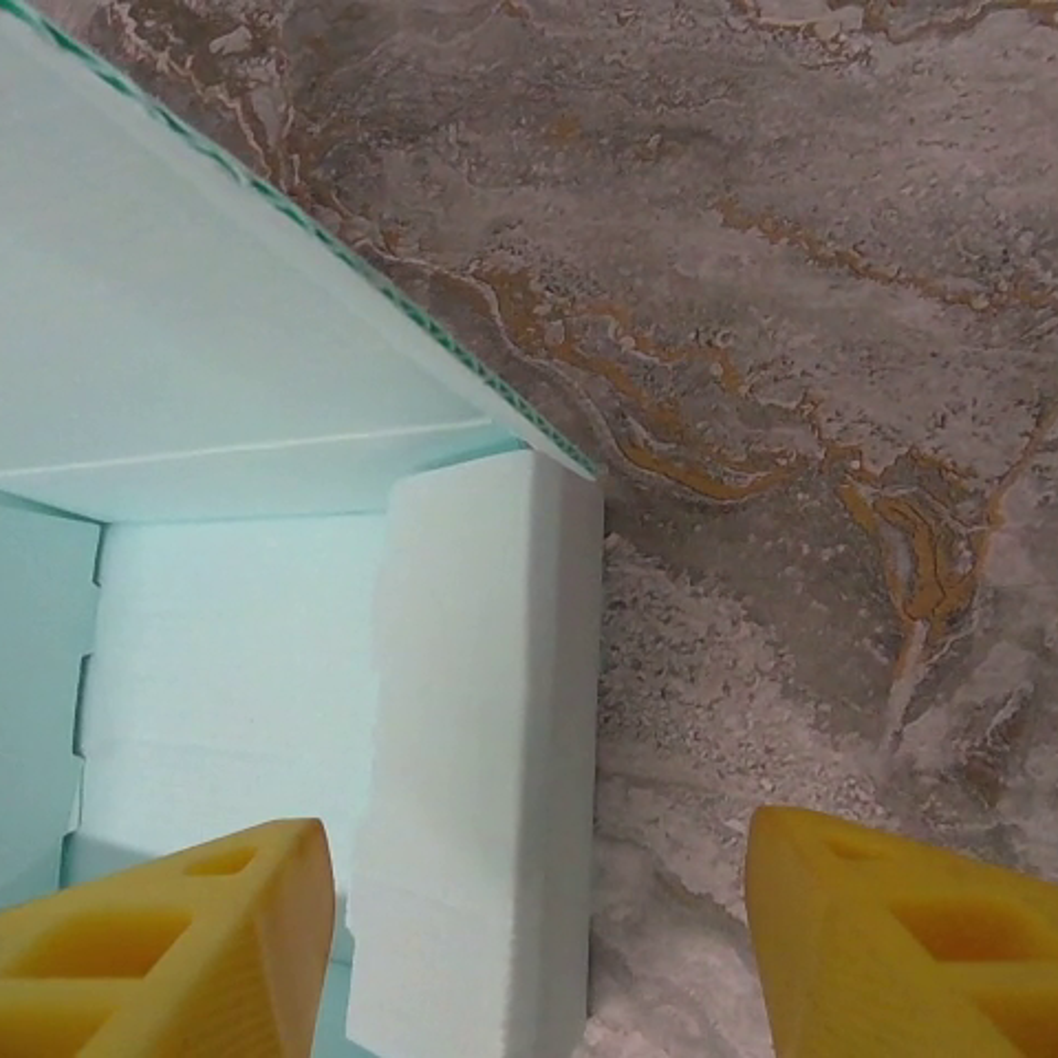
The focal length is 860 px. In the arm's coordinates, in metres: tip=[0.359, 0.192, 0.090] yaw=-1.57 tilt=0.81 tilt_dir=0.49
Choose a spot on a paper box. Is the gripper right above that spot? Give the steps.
Paper box: at (265, 563)
Going straight down, the gripper lands at: (714, 812)
Gap right in the picture ≈ -0.105 m
Gap up in the picture ≈ 0.056 m
Picture right, in the arm's axes = (cos(yaw), sin(yaw)) = (cos(-1.57), sin(-1.57)) = (0.001, -1.000)
Picture up, in the arm's axes = (-sin(yaw), cos(yaw)) = (1.000, 0.001)
Move = gap right × picture right + gap up × picture up = -0.105 × (0.001, -1.000) + 0.056 × (1.000, 0.001) = (0.056, 0.105) m
Target = tip + move = (0.359, 0.192) + (0.056, 0.105) = (0.415, 0.297) m
Length of the move = √(0.056² + 0.105²) = 0.119 m
Lined up (within 0.02 m)? 0.119 ≥ 0.02, so no
